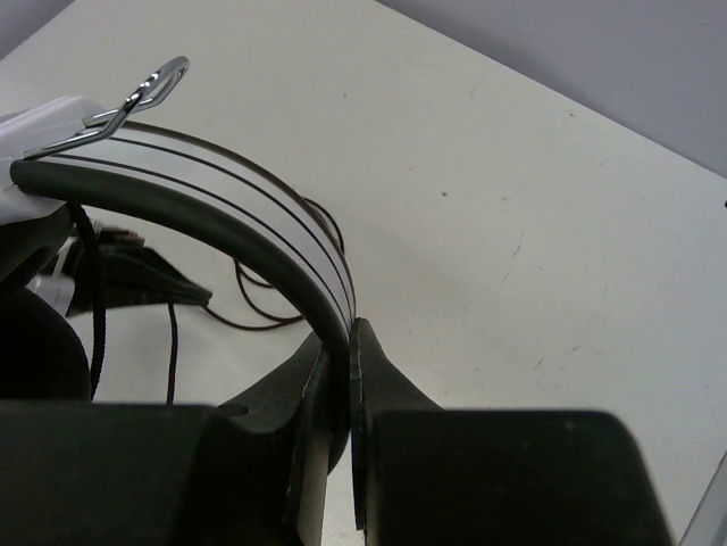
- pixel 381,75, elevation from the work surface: 0.000 m
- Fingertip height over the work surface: 0.348 m
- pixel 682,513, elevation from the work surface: 0.000 m
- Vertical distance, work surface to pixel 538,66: 0.017 m
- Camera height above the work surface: 0.493 m
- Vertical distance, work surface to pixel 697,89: 0.083 m
